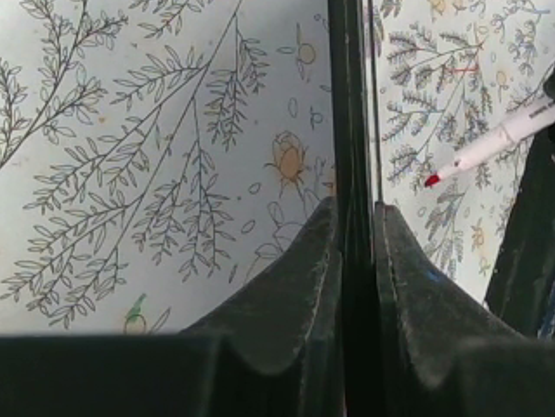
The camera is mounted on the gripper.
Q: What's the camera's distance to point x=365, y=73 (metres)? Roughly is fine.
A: approx. 0.11 metres
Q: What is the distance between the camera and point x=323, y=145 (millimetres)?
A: approx. 299 millimetres
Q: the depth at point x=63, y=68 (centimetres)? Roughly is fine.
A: approx. 23 centimetres
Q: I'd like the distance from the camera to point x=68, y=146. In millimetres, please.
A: approx. 232 millimetres
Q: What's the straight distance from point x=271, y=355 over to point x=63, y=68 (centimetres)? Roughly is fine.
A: approx. 18 centimetres
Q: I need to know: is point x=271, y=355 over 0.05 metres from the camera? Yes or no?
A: yes
